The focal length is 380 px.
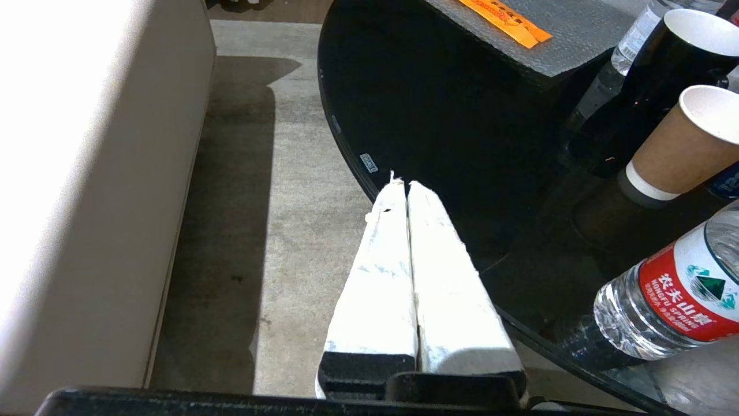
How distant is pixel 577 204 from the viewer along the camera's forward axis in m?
0.384

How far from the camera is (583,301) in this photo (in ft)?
1.060

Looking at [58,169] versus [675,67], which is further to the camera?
[675,67]

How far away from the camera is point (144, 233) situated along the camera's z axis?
497mm

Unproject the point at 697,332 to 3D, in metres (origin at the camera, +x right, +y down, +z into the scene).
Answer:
(0.209, 0.075, 0.235)

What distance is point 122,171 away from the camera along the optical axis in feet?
1.449

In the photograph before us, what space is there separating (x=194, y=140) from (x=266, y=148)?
0.888ft

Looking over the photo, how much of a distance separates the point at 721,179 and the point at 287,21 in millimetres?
1298

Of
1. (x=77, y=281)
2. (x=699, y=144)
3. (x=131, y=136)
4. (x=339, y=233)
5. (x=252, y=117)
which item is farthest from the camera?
(x=252, y=117)

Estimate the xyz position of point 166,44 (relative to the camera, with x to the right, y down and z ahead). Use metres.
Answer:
(-0.313, -0.264, 0.576)

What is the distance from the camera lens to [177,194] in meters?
0.617

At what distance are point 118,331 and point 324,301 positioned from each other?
0.379 meters

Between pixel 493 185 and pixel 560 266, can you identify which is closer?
pixel 560 266

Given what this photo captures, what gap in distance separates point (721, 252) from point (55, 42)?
660 millimetres

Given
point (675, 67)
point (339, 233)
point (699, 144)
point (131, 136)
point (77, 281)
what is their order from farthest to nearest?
point (339, 233)
point (131, 136)
point (675, 67)
point (77, 281)
point (699, 144)

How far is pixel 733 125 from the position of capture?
0.340 meters

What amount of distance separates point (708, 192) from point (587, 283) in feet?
0.708

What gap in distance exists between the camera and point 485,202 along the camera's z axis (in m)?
0.373

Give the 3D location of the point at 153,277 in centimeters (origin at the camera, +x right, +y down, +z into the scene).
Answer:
(-30.3, 8.8, 52.5)

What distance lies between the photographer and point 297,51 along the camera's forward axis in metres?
1.214

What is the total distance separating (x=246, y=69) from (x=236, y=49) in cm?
10.8

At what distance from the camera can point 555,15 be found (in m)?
0.597
